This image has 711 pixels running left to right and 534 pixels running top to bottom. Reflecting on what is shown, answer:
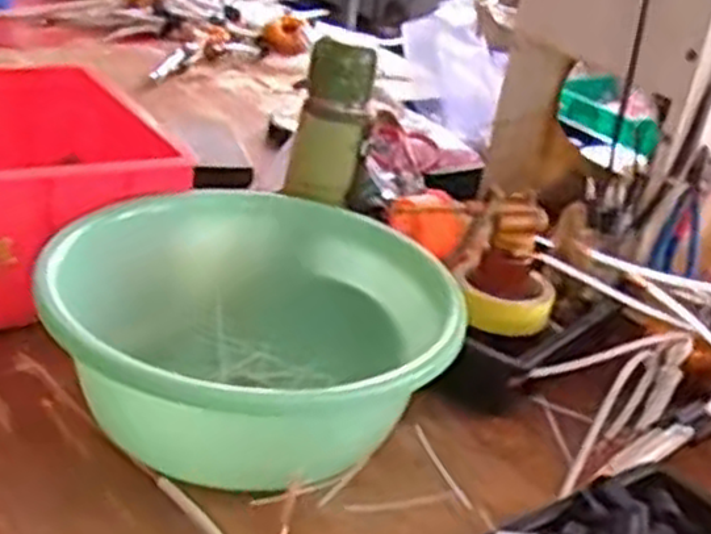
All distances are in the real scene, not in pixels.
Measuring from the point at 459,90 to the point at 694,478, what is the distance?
66.0 cm

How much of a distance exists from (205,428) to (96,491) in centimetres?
10.1

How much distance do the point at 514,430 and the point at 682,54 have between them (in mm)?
380

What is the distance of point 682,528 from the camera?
24.36 inches

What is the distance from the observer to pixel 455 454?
0.755 m

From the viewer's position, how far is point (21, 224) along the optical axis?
0.729m

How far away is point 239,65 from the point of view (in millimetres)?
1519

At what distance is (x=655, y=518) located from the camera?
0.614 metres

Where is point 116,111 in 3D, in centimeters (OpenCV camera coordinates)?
(-24.8, -16.2, 97.7)

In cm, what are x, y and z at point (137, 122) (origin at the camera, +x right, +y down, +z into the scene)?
(-23.0, -15.2, 99.4)

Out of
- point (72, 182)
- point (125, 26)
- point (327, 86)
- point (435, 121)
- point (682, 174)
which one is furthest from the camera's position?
point (125, 26)

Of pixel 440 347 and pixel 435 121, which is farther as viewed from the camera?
pixel 435 121

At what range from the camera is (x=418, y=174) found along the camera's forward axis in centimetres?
104.2

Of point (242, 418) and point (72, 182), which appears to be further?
point (72, 182)

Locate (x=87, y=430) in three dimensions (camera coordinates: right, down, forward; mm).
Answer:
(-199, 121, 699)

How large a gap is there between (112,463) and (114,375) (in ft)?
0.357

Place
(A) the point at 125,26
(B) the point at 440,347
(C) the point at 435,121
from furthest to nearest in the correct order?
(A) the point at 125,26 → (C) the point at 435,121 → (B) the point at 440,347

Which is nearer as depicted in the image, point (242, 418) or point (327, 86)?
point (242, 418)

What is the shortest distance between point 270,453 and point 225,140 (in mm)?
706

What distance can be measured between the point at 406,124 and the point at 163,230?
1.519 feet

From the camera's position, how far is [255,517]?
25.06 inches

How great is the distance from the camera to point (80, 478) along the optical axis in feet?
2.124

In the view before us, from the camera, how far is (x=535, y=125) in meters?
1.074
